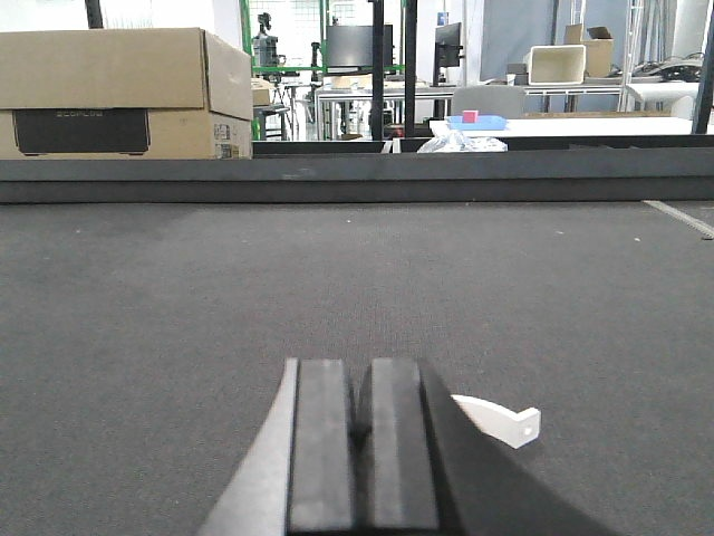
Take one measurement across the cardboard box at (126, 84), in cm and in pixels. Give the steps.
True span ~ 21.2 cm
Edge pixels: (126, 30), (126, 156)
Apparent span = 156 - 30 = 126 px
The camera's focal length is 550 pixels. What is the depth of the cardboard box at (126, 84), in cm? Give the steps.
Distance = focal length * true span / apparent span = 550 * 21.2 / 126 = 92.5 cm
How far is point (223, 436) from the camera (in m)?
0.376
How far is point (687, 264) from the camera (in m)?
0.656
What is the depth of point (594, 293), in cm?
58.4
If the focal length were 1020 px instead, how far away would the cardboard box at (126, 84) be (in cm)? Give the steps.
Distance = focal length * true span / apparent span = 1020 * 21.2 / 126 = 171.6 cm
